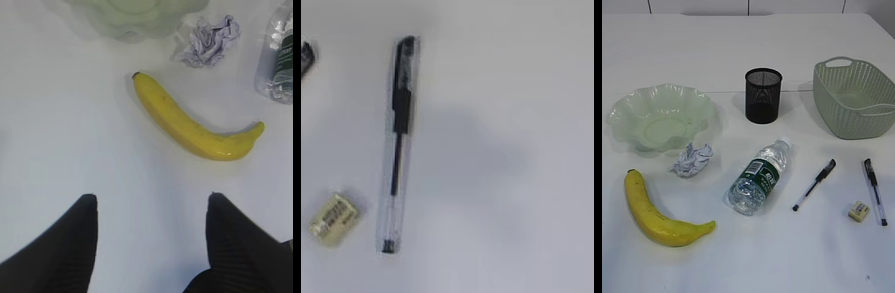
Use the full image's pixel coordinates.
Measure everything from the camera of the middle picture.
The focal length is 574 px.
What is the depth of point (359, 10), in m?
0.414
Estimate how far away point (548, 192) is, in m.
0.397
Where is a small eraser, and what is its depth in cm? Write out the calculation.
Pixel: (333, 217)
Opposite edges: (319, 239), (352, 199)
Apparent span = √((352 - 319)² + (239 - 199)²) = 52 px
Physical span ≈ 3.4 cm
Depth = focal length × physical span / apparent span = 574 × 3.4 / 52 = 37.5 cm
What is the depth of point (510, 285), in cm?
39.0
